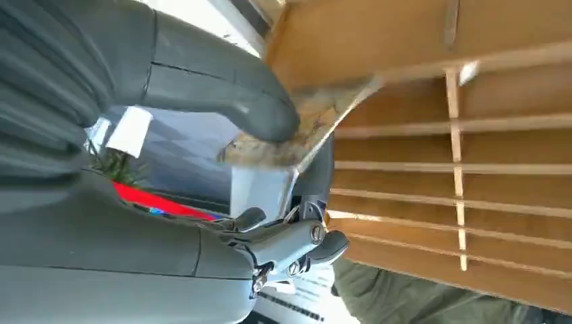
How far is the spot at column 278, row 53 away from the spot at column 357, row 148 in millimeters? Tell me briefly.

Roughly 74 millimetres.

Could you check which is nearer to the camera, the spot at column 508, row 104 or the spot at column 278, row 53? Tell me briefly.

The spot at column 508, row 104.

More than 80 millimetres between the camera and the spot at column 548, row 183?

yes

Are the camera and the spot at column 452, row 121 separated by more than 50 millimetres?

yes

